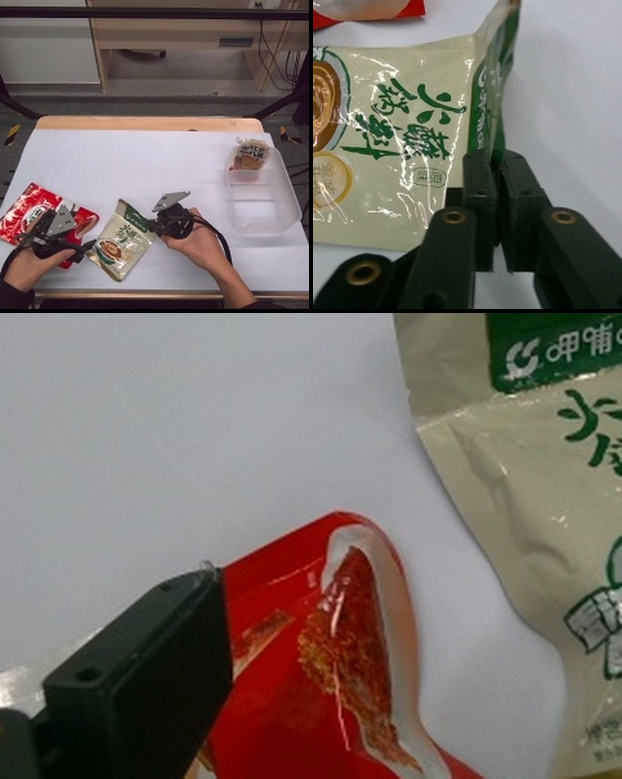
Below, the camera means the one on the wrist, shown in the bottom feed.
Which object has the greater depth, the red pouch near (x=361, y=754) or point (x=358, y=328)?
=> point (x=358, y=328)
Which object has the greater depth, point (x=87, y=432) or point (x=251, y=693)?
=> point (x=87, y=432)
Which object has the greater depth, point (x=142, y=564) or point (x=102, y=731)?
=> point (x=142, y=564)
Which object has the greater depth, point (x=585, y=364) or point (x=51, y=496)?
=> point (x=51, y=496)
